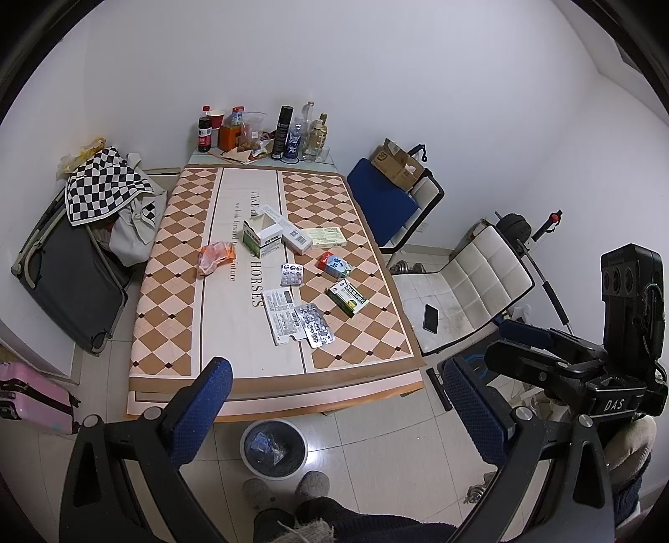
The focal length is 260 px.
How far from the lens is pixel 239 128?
90.9 centimetres

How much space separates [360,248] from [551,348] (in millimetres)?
681

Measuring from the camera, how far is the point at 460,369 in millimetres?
94

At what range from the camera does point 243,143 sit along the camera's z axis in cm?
95.3

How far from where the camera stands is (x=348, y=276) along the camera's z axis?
722mm

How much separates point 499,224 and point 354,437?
170.4 centimetres

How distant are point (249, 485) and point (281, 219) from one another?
1.051m

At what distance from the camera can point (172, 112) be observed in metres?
0.785

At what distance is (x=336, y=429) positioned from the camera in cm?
109.8

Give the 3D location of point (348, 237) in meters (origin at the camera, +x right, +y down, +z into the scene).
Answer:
(0.043, -0.146, 0.823)

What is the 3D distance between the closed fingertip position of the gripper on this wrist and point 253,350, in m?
0.436

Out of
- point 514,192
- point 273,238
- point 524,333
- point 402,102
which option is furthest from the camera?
point 514,192

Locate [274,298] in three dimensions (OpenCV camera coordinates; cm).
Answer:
(-14.2, 3.5, 60.1)

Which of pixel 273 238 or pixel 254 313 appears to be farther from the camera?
pixel 273 238

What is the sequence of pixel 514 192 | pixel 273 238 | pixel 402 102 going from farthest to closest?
pixel 514 192 → pixel 402 102 → pixel 273 238

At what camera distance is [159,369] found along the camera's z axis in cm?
41.6

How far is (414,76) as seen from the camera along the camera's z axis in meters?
0.867

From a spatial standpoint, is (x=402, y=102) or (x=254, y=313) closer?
(x=254, y=313)

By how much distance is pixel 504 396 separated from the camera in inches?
59.82

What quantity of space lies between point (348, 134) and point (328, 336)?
1.018 meters

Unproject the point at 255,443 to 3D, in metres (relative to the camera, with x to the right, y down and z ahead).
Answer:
(-0.324, 0.658, 0.872)

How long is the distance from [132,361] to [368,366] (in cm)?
53.7

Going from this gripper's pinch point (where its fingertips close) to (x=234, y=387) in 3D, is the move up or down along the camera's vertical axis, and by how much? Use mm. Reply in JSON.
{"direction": "down", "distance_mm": 173}

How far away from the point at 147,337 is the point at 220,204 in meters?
0.482

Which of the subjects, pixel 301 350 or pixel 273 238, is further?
pixel 273 238

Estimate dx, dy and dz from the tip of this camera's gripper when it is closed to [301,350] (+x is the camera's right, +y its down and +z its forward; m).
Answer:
(-0.073, 0.113, 0.420)

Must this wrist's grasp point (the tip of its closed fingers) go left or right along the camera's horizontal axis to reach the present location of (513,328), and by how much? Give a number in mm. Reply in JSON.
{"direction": "right", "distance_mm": 169}
